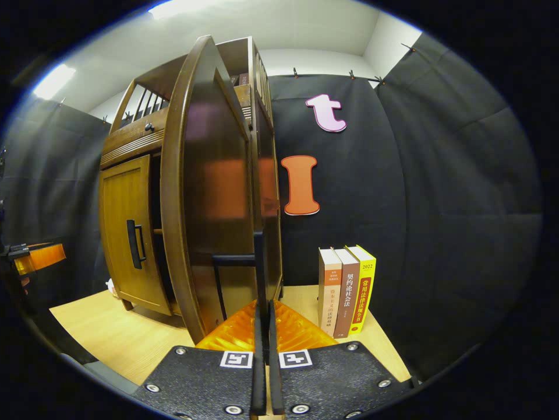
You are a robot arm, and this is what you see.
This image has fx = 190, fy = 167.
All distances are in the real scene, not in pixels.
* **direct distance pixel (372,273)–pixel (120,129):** 93.7 cm
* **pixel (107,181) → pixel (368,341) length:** 98.4 cm
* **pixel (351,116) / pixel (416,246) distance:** 87.6 cm
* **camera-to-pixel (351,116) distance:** 91.2 cm
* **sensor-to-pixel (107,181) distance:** 41.2 cm
